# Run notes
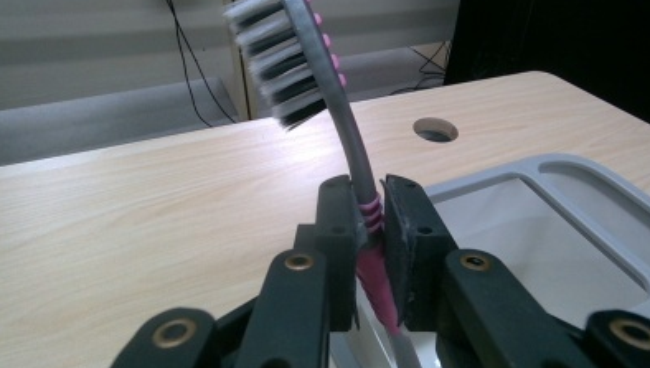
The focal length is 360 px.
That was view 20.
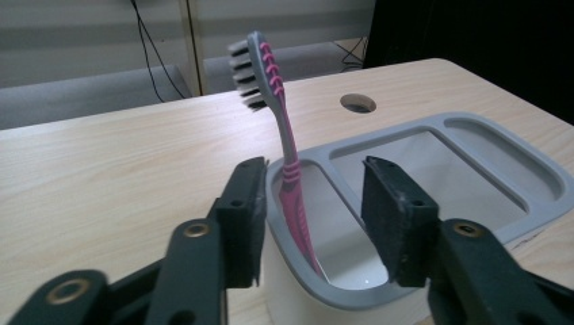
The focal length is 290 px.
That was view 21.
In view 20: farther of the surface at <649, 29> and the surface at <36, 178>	The surface at <649, 29>
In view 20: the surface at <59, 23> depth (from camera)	107.0 cm
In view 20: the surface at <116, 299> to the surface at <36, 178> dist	16.9 cm
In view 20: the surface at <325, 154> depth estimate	36.2 cm
